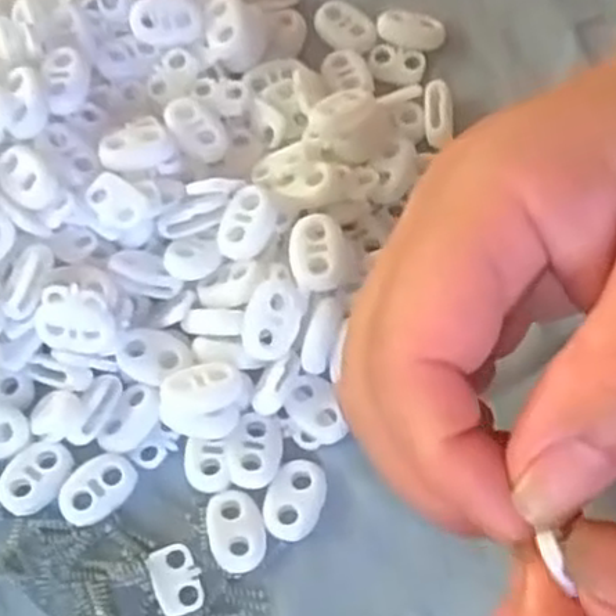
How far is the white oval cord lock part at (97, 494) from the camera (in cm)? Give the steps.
Edges: (62, 515), (132, 463)
Actual size ≈ 2.4 cm
Size in the image = √((132 - 62)² + (515 - 463)²) = 87 px
Focal length ≈ 900 px
Depth = focal length × actual size / size in the image = 900 × 2.4 / 87 = 24.8 cm
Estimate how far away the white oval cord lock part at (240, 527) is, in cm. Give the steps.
Edges: (234, 489), (234, 575)
Actual size ≈ 2.3 cm
Size in the image = 575 - 489 = 86 px
Depth = focal length × actual size / size in the image = 900 × 2.3 / 86 = 24.1 cm
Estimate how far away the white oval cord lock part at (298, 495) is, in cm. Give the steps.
Edges: (295, 459), (295, 542)
Actual size ≈ 2.2 cm
Size in the image = 542 - 459 = 83 px
Depth = focal length × actual size / size in the image = 900 × 2.2 / 83 = 23.9 cm
